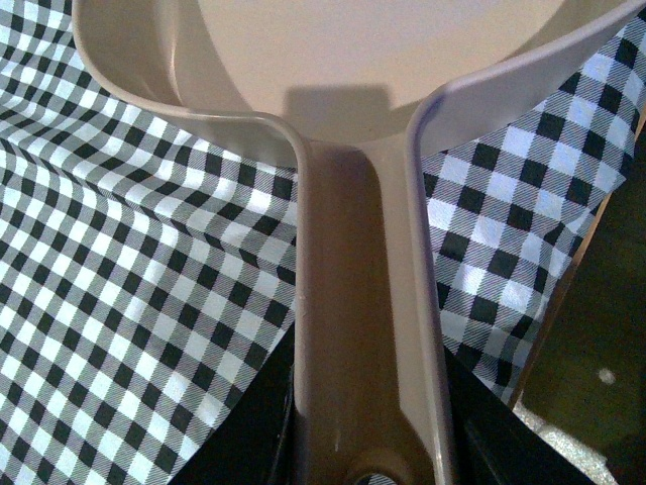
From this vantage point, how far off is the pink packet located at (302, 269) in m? I don't see any pink packet in this image.
